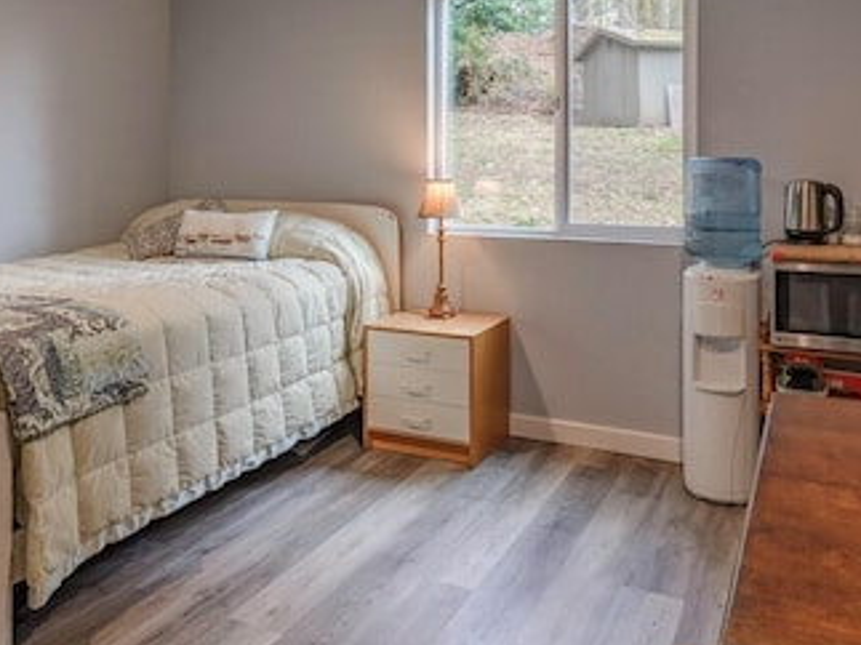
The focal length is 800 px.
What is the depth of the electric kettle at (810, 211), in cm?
291.4
